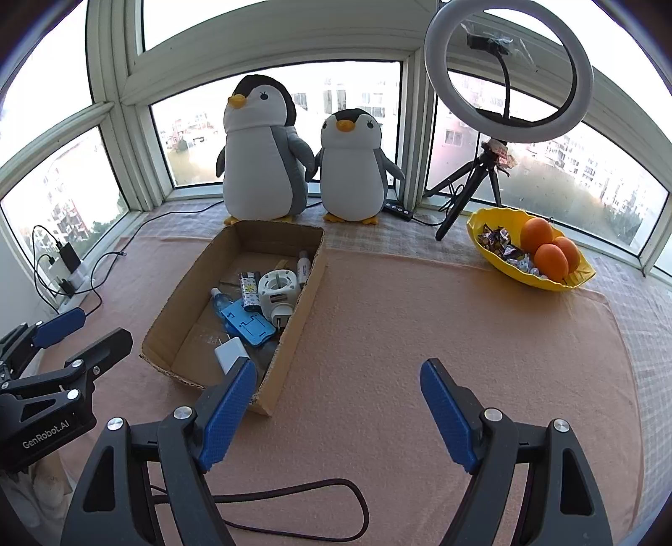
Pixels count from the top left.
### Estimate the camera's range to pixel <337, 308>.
About 35.2 cm.

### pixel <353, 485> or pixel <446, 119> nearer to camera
Pixel <353, 485>.

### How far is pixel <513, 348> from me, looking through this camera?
About 29.3 cm.

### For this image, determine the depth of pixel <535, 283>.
About 32.2 cm.

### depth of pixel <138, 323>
About 33.9 cm.

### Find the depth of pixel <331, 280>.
About 38.6 cm.

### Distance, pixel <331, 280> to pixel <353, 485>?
About 27.7 cm.

